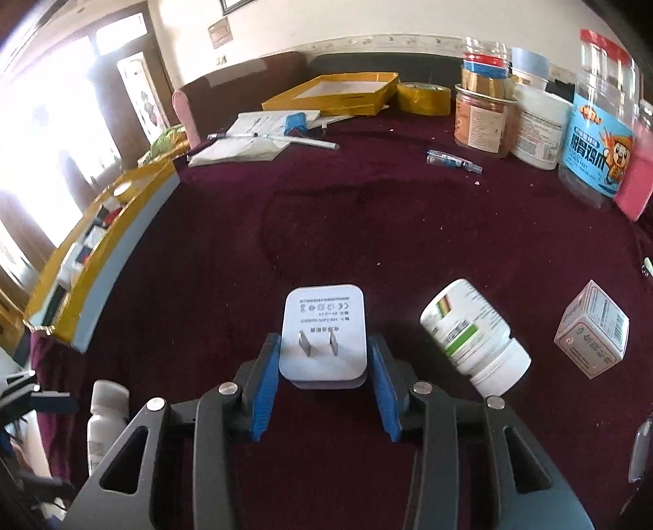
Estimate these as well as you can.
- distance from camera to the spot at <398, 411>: 70 mm
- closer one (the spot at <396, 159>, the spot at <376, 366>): the spot at <376, 366>
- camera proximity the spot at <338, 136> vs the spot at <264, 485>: the spot at <264, 485>
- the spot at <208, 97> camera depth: 979 mm
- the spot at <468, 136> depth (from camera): 241 mm
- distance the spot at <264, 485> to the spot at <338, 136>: 381 mm
